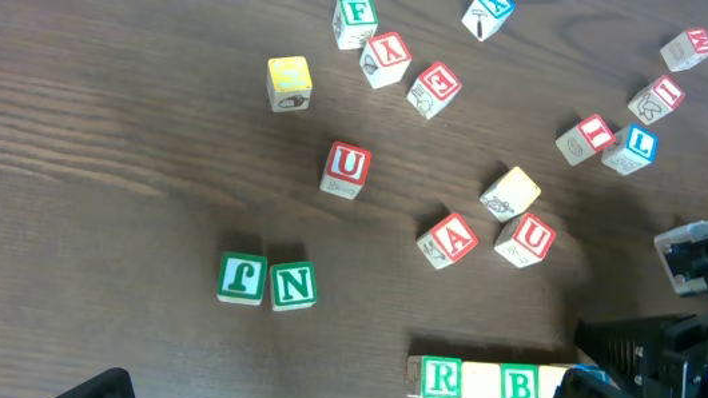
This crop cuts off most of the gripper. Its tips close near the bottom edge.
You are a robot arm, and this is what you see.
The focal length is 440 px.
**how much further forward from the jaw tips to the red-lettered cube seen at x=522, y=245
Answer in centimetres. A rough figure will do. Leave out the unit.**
24

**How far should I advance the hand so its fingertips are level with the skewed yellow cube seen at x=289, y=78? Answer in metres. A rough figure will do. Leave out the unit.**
0.29

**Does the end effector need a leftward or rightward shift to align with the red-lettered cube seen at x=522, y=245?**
right

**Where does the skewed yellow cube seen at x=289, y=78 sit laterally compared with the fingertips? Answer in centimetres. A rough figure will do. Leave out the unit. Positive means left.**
4

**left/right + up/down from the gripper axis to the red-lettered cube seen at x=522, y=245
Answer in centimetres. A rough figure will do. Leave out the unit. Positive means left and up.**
(-14, -8)

